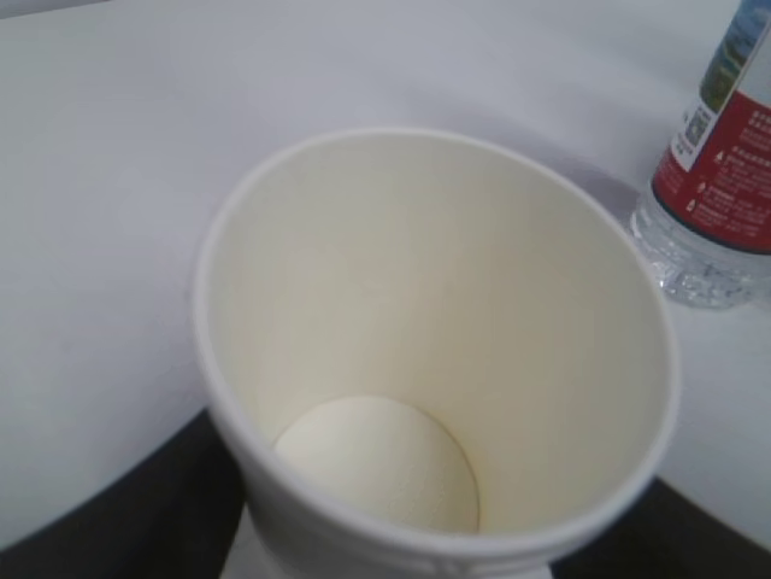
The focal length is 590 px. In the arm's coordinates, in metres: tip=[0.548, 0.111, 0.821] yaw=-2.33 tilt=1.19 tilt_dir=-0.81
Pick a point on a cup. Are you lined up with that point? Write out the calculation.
Cup: at (434, 363)
Spot straight below the gripper: (374, 507)
Offset right in the image ~ 0.011 m
Offset up in the image ~ 0.026 m
Image right, in the arm's axes = (cos(yaw), sin(yaw)) = (cos(-2.33), sin(-2.33)) = (-0.688, -0.725)
Image up, in the arm's axes = (-sin(yaw), cos(yaw)) = (0.725, -0.688)
Move = offset right * image right + offset up * image up = 0.011 * (-0.688, -0.725) + 0.026 * (0.725, -0.688) = (0.011, -0.026) m
New position = tip + move = (0.548, 0.111) + (0.011, -0.026) = (0.559, 0.085) m
Distance to move = sqrt(0.011**2 + (-0.026)**2) = 0.028 m
Lined up (within 0.02 m)? 0.028 >= 0.02, so no
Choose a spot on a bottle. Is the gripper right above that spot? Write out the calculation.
Bottle: at (723, 158)
Spot straight below the gripper: (374, 507)
Offset right in the image ~ 0.114 m
Offset up in the image ~ 0.114 m
Image right, in the arm's axes = (cos(yaw), sin(yaw)) = (cos(-2.33), sin(-2.33)) = (-0.688, -0.725)
Image up, in the arm's axes = (-sin(yaw), cos(yaw)) = (0.725, -0.688)
Move = offset right * image right + offset up * image up = 0.114 * (-0.688, -0.725) + 0.114 * (0.725, -0.688) = (0.004, -0.161) m
New position = tip + move = (0.548, 0.111) + (0.004, -0.161) = (0.552, -0.050) m
Distance to move = sqrt(0.004**2 + (-0.161)**2) = 0.161 m
Lined up (within 0.02 m)? 0.161 >= 0.02, so no
